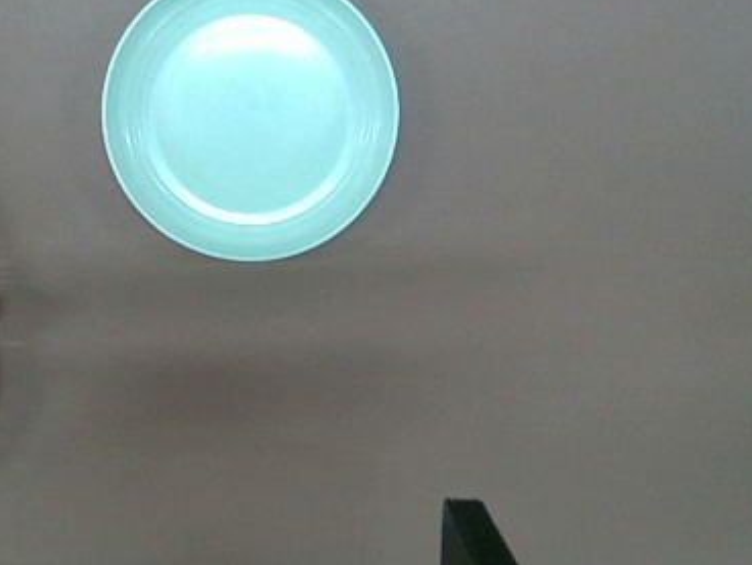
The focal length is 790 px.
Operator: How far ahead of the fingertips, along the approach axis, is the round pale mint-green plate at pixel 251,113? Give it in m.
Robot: 0.390 m
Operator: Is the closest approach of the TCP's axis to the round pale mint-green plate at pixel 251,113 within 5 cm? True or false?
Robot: False
